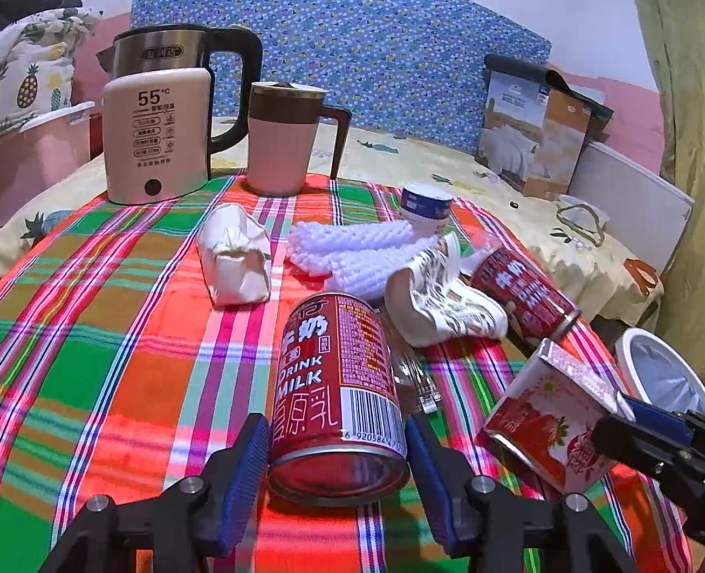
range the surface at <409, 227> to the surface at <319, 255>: 9.2 centimeters
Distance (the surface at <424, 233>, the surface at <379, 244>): 6.7 centimeters
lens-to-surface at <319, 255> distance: 23.0 centimeters
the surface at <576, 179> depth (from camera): 125.2 centimeters
